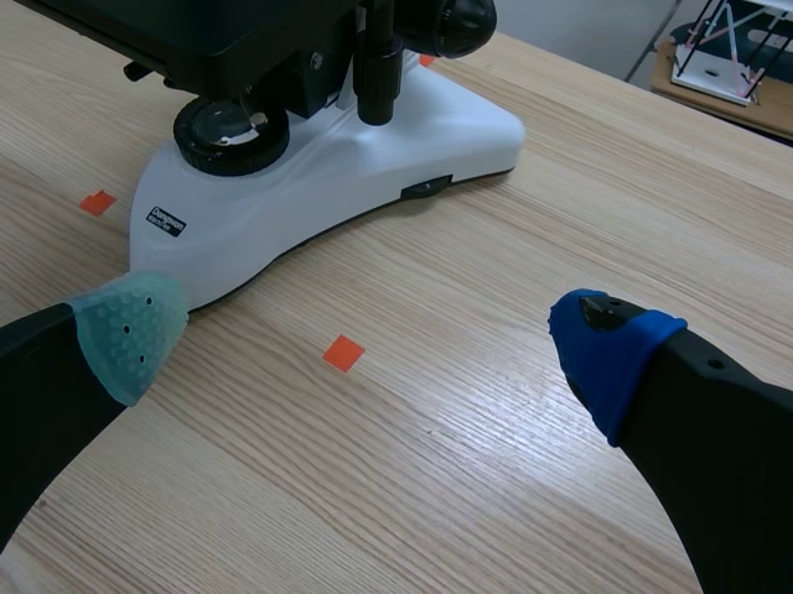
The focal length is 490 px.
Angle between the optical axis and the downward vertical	31 deg
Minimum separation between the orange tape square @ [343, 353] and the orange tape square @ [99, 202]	19.5 cm
